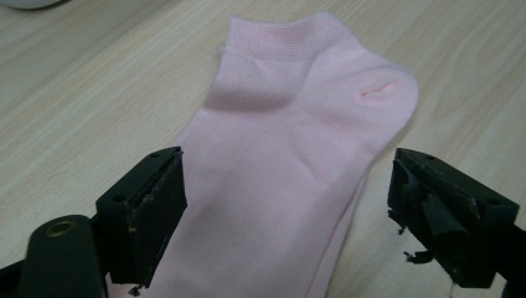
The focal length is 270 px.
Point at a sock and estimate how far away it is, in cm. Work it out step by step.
Position in the image: (309, 104)
Edges: (184, 131), (352, 208)
Apparent size = √((352 - 184)² + (208 - 131)²) = 185 px
True size ≈ 8.8 cm
Distance from the camera = focal length × true size / apparent size = 270 × 8.8 / 185 = 12.8 cm
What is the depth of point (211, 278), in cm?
11.1
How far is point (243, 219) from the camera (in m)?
0.12
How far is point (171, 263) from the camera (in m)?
0.11
